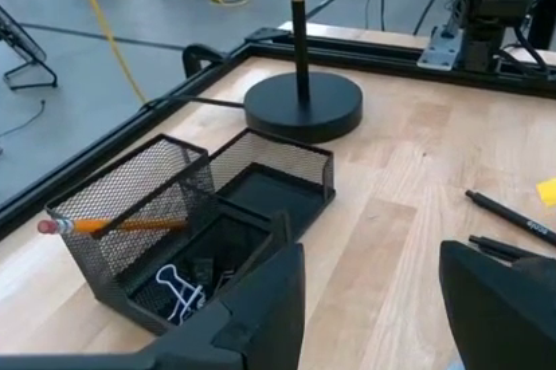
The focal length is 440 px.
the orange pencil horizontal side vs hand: Left.
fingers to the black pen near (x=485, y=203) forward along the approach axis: 29 centimeters.
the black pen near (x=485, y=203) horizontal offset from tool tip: 14 centimeters right.
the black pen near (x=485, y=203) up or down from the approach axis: Down.
